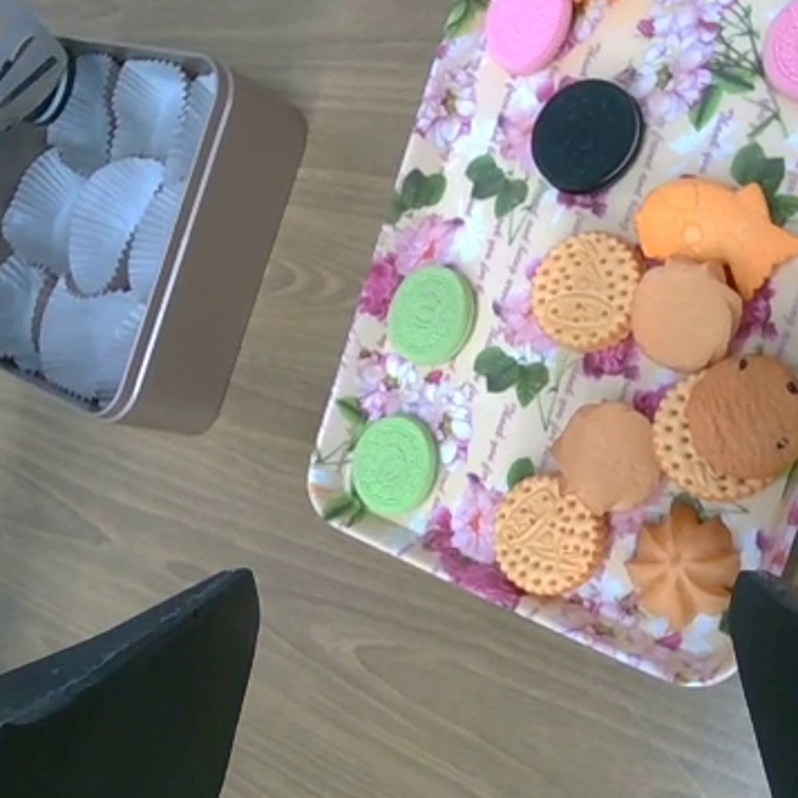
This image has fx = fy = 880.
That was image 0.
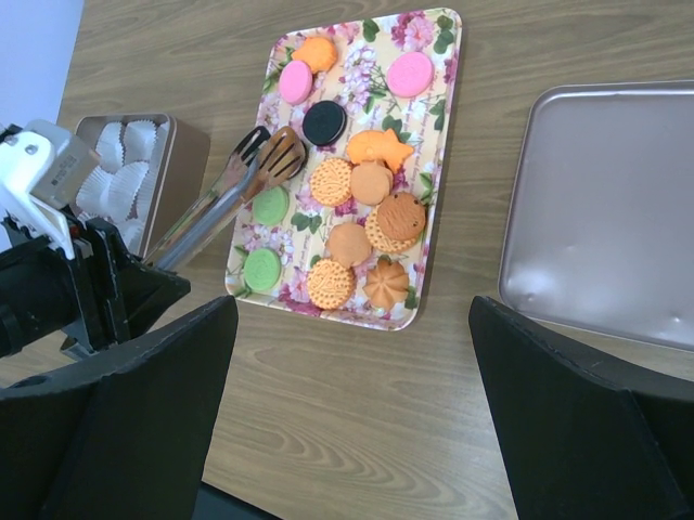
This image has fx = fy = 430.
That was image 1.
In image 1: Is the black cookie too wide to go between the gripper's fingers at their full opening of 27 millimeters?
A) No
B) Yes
B
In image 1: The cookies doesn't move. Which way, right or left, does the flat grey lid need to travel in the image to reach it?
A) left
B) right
A
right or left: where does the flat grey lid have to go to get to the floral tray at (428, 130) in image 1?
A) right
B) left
B
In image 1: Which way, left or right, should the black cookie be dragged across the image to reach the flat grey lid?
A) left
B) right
B
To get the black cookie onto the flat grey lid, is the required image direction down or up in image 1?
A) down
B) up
A
